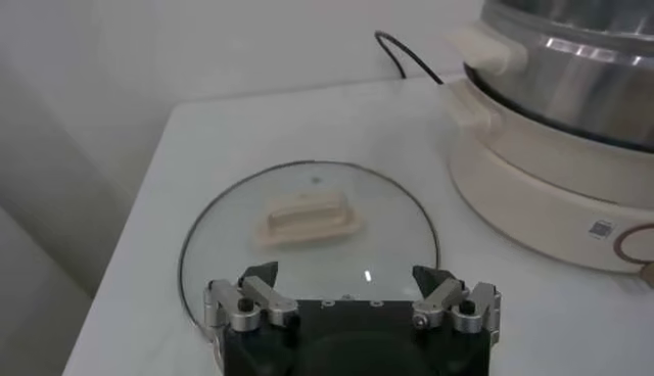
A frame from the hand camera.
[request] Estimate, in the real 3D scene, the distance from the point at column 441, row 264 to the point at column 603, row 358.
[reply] Best guess: 14.4 cm.
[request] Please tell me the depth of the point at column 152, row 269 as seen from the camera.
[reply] I'd say 35.3 cm.
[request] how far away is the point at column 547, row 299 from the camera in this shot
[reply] Maybe 31.0 cm.
